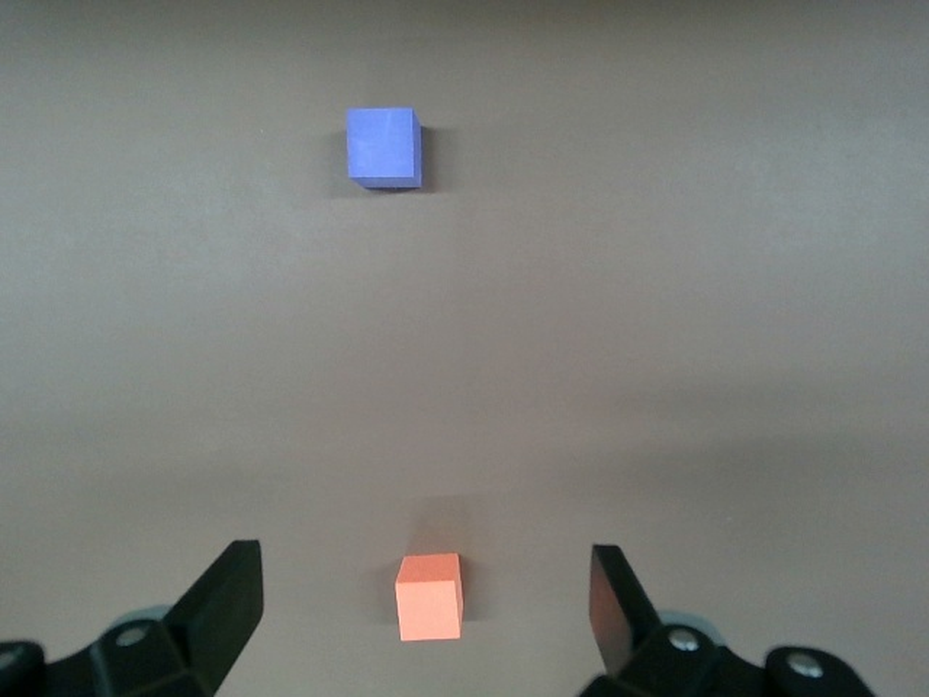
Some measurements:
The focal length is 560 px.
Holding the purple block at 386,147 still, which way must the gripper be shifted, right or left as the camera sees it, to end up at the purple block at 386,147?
left
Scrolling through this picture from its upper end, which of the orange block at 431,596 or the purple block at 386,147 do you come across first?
the purple block
